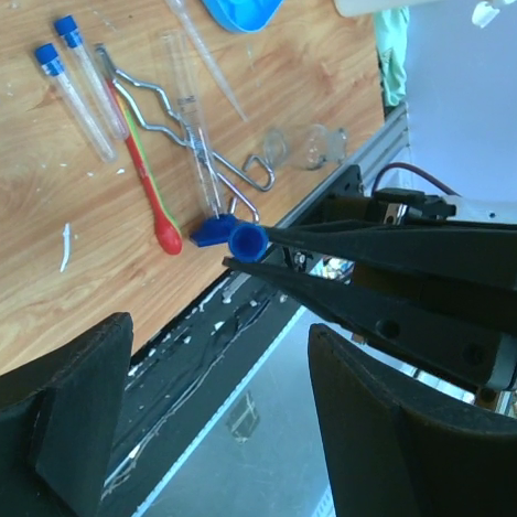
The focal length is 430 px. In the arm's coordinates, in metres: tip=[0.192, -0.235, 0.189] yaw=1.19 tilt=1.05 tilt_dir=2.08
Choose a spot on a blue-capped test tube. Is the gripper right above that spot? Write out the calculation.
Blue-capped test tube: pixel (47, 56)
Where the gripper would land: (7, 265)
Error right in the picture ≈ 0.022 m
Error up in the picture ≈ 0.129 m
Picture right, in the arm's axes = (cos(yaw), sin(yaw)) = (cos(1.19), sin(1.19)) = (0.372, 0.928)
Picture up, in the arm's axes = (-sin(yaw), cos(yaw)) = (-0.928, 0.372)
Move = error right × picture right + error up × picture up = 0.022 × (0.372, 0.928) + 0.129 × (-0.928, 0.372) = (-0.112, 0.068) m
Goal = tip + move = (0.192, -0.235) + (-0.112, 0.068) = (0.080, -0.167) m
Distance to move = √((-0.112)² + 0.068²) = 0.131 m
Lined up (within 0.02 m)? 0.131 ≥ 0.02, so no
